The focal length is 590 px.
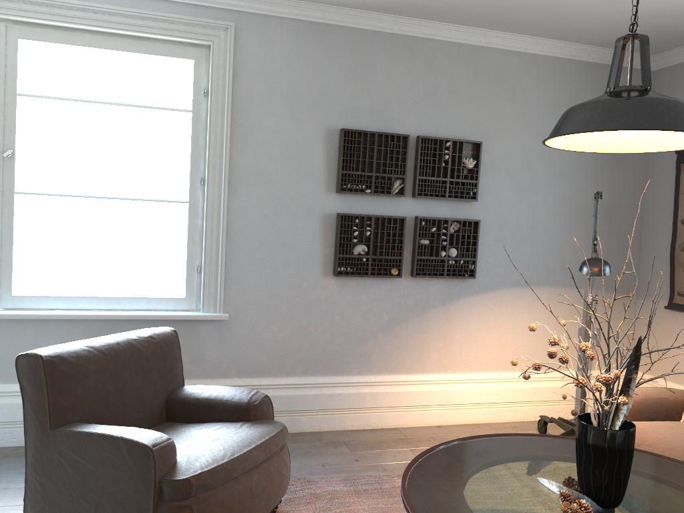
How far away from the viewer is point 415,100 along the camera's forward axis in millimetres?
3997

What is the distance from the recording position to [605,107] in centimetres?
173

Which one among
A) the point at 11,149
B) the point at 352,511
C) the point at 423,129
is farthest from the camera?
the point at 423,129

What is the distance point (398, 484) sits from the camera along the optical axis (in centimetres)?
308

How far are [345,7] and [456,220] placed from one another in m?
1.56

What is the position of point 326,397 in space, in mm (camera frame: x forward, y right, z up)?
(3900, -103, -951)

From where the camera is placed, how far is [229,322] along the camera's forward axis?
3743 millimetres

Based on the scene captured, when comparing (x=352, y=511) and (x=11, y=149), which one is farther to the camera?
(x=11, y=149)

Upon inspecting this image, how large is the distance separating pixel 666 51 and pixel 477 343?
8.25 feet

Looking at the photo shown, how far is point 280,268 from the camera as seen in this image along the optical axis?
12.5 feet

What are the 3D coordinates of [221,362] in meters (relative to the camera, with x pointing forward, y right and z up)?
(3.74, -0.76, -0.69)

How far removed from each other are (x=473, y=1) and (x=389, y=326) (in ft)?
6.94

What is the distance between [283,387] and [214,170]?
1.45 m

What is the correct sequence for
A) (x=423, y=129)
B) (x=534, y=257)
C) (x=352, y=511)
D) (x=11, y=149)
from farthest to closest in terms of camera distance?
(x=534, y=257)
(x=423, y=129)
(x=11, y=149)
(x=352, y=511)

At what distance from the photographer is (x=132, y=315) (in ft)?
11.5

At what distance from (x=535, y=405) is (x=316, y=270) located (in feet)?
6.34

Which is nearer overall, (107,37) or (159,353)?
(159,353)

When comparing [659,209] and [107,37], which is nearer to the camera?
[107,37]

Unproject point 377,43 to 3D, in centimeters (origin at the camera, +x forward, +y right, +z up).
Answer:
(390, 23, 138)

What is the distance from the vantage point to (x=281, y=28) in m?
3.73

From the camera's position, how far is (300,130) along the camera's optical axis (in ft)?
12.5

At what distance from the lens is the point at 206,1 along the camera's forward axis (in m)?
3.57

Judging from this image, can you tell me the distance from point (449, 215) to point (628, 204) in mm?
1490
